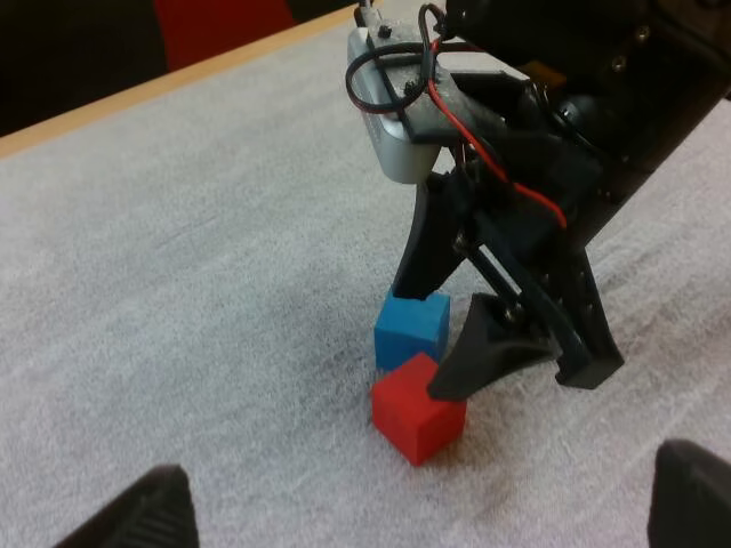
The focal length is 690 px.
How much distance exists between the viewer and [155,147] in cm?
57.0

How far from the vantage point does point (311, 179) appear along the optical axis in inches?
20.88

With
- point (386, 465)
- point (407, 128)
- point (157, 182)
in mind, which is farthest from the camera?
point (157, 182)

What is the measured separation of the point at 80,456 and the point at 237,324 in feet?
0.379

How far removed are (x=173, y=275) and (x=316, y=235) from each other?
101mm

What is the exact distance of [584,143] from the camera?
0.257 metres

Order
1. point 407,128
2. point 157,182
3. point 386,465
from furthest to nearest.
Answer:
point 157,182
point 386,465
point 407,128

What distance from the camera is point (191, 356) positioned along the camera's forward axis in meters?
0.425

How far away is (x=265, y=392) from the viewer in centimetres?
40.6

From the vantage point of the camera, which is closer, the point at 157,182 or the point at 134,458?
the point at 134,458

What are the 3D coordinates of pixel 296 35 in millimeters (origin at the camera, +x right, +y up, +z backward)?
(-82, 247, -688)

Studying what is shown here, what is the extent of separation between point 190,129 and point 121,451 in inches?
11.85

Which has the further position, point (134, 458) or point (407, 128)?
point (134, 458)

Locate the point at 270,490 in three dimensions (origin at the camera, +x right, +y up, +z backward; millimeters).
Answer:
(-58, -107, -366)

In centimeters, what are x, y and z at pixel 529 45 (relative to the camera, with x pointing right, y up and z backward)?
(5.1, 8.3, -23.9)

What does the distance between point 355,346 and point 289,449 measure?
0.245 feet

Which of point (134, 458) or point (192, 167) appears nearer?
point (134, 458)

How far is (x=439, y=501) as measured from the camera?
0.356 m

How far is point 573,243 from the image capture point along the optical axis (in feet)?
0.903

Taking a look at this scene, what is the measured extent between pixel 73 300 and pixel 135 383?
87 millimetres

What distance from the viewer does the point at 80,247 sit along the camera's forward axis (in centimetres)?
49.4

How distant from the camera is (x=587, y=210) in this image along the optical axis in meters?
0.264

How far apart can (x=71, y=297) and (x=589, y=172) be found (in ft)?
1.149
